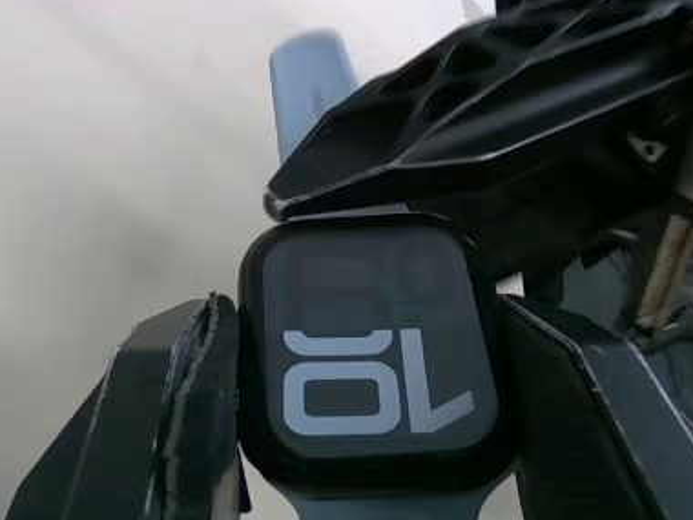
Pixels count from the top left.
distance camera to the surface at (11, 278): 16.5 cm.
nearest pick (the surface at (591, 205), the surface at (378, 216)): The surface at (378, 216).
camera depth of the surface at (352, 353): 9.1 cm.
